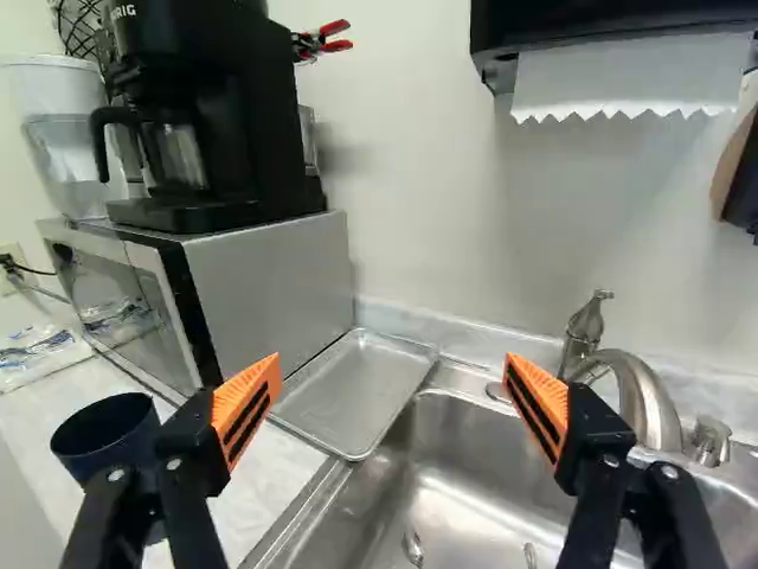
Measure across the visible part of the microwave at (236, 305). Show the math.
Physical size ≈ 60.0 cm
Edges: (74, 310), (351, 303)
Size in pixels = √((351 − 74)² + (310 − 303)²) = 277 px
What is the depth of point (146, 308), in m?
0.403
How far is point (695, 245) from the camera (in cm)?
42.9
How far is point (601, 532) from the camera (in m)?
0.082
